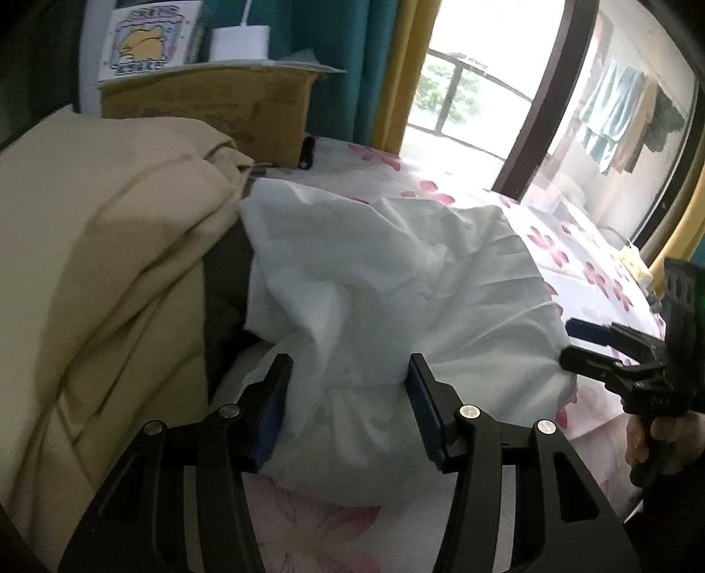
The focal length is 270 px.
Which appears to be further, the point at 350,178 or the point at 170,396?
the point at 350,178

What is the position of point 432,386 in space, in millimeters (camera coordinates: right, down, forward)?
(30, 35, 91)

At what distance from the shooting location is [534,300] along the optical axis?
6.42 inches

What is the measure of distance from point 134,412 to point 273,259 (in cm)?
9.9

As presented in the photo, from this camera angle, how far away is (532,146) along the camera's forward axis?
438mm

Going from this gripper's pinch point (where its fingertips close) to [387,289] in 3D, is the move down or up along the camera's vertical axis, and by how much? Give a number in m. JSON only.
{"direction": "up", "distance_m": 0.034}

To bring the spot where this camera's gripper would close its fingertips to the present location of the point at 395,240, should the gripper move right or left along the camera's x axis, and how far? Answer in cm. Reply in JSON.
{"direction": "right", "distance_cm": 2.2}

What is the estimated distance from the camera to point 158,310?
3.63 inches

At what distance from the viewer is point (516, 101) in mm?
1408

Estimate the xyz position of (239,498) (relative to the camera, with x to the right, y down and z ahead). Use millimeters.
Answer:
(-26, 49, 45)

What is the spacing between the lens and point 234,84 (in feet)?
0.67

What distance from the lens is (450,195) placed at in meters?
0.38

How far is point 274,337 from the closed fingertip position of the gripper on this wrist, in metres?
0.04

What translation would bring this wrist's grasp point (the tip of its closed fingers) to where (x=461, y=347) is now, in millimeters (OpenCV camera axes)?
(63, -2, 8)

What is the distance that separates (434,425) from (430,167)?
46.6 cm

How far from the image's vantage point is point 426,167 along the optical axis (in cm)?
43.2

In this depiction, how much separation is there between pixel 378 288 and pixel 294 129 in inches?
9.85

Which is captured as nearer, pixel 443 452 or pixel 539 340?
pixel 443 452

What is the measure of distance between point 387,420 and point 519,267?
15.1 cm

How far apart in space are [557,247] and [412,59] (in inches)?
15.63

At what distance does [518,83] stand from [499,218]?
2.14 metres

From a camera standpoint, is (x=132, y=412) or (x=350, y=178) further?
(x=350, y=178)

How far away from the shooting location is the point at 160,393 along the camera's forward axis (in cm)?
8.4

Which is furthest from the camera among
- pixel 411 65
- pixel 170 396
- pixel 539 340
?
pixel 411 65

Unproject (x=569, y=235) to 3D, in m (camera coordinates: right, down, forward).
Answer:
(0.500, -0.121, 0.456)

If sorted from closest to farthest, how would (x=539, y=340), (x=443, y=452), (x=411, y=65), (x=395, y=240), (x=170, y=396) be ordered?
(x=443, y=452) < (x=170, y=396) < (x=395, y=240) < (x=539, y=340) < (x=411, y=65)

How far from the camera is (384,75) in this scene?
0.30m
